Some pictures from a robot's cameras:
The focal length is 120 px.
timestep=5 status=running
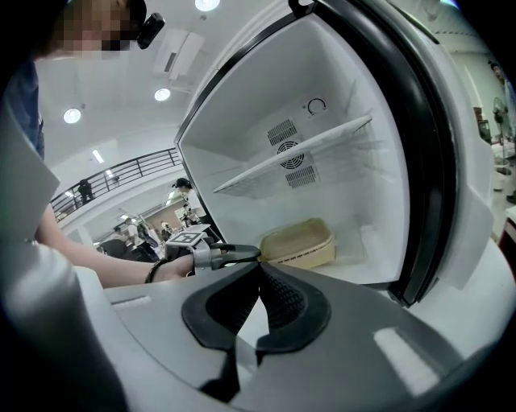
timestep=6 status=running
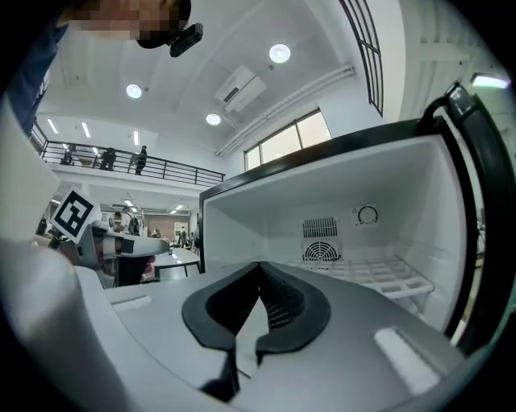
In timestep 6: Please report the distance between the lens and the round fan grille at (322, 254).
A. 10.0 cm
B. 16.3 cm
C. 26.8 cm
C
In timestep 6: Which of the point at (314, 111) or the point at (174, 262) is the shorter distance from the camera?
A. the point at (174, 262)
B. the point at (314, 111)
A
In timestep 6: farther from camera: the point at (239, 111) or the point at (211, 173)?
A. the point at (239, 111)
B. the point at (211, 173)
B
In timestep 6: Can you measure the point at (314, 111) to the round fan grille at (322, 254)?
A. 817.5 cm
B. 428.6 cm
B
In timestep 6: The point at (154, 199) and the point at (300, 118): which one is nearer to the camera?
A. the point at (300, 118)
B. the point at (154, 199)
A
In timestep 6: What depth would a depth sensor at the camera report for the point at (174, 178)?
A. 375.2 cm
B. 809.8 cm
A
